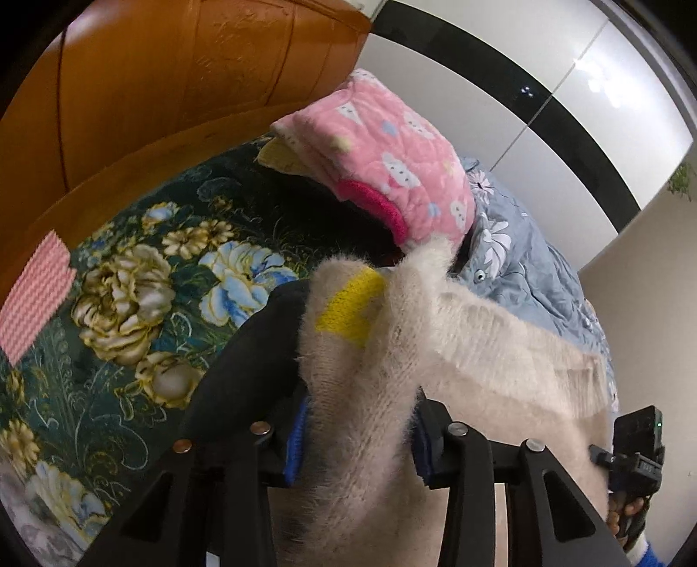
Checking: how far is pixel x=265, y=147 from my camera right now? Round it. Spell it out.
Fifty centimetres.
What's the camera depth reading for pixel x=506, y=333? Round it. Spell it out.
Seventeen centimetres.
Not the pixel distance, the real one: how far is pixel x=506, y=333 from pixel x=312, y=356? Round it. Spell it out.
Fourteen centimetres.
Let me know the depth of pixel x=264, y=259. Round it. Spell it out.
Fifty centimetres.
